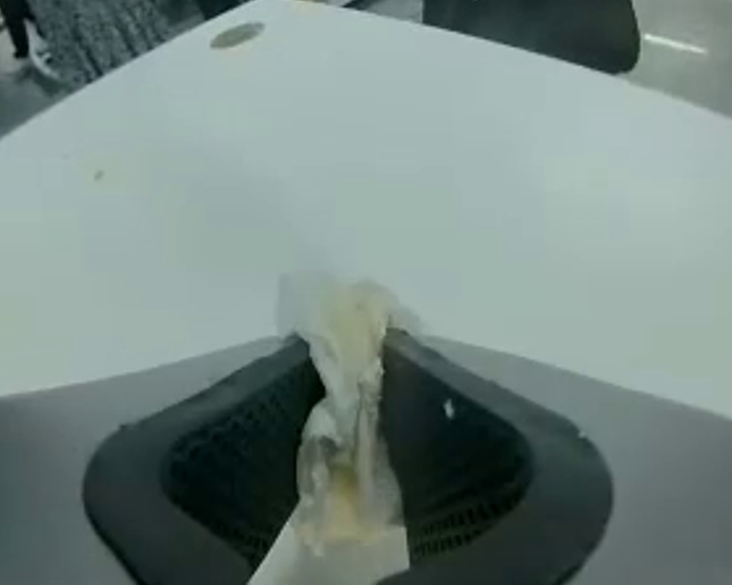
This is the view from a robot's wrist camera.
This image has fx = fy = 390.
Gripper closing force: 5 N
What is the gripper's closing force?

The gripper's closing force is 5 N.

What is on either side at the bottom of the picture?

Dark, ribbed gripper fingers

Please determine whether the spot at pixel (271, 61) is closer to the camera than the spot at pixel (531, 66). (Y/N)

N.

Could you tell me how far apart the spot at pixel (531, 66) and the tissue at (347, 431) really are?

22.6 cm.

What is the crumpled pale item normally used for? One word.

Wiping

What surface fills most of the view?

It is a plain white tabletop.

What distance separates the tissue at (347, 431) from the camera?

11.7 cm.

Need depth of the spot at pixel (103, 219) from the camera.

20.8 cm.

